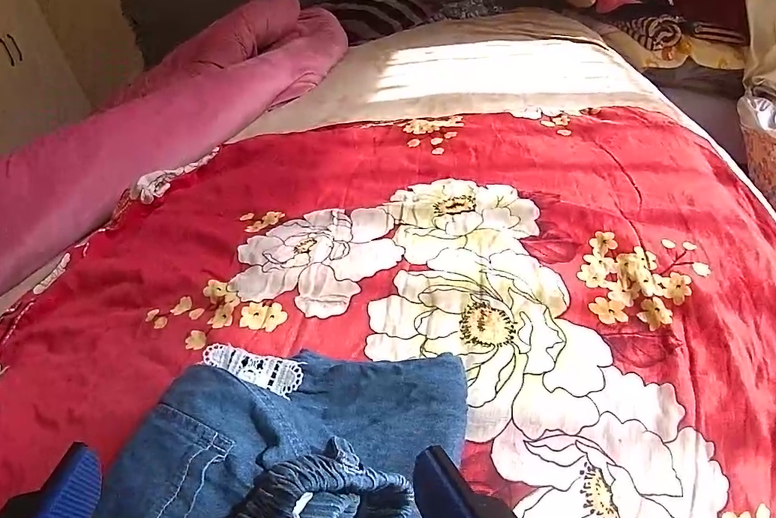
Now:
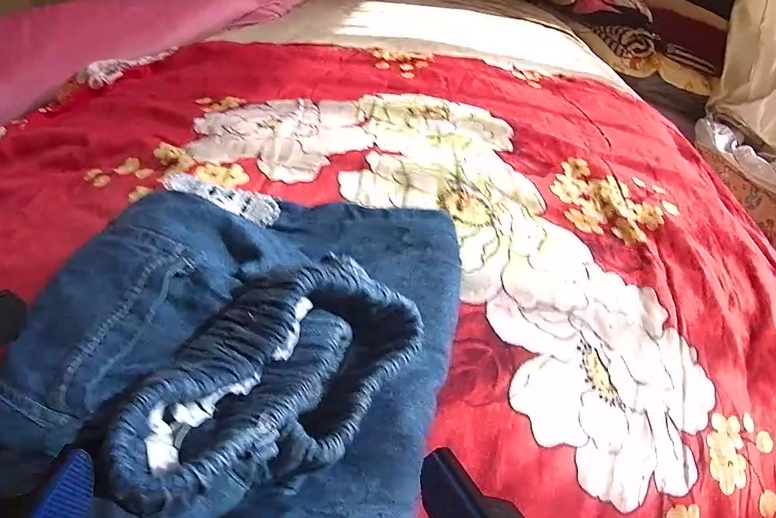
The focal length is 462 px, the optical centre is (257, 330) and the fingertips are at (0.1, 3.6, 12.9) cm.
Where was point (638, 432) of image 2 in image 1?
out of view
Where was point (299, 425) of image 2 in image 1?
out of view
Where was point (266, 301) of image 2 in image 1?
[269, 504]
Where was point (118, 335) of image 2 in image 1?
out of view
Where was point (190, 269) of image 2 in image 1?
[223, 457]
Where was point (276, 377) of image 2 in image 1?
out of view
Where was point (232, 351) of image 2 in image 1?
out of view
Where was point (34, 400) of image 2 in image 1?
out of view
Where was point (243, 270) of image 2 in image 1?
[263, 457]
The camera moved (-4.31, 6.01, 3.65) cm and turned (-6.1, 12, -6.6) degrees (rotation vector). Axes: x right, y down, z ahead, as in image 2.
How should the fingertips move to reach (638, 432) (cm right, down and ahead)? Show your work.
In image 1: out of view, so can't triangulate
Estimated depth ≈ 15.6 cm
Right of the camera ≈ 17.8 cm
Down from the camera ≈ 4.7 cm
From the fingertips = (right, down, depth) − fingertips = (17.8, 4.7, 15.6) − (0.1, 3.6, 12.9) = (17.7, 1.1, 2.7) cm
Would the fingertips close on that exact spot? no
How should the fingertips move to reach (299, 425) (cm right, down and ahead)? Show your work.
In image 1: out of view, so can't triangulate
Estimated depth ≈ 14.2 cm
Right of the camera = (x − centre x) × depth ÷ focal length = (299 − 257) × 14.2 ÷ 462 = 1.3 cm
Down from the camera = (y − centre y) × depth ÷ focal length = (425 − 330) × 14.2 ÷ 462 = 2.9 cm
From the fingertips = (right, down, depth) − fingertips = (1.3, 2.9, 14.2) − (0.1, 3.6, 12.9) = (1.2, -0.7, 1.3) cm
Would the fingertips close on that exact spot? maybe
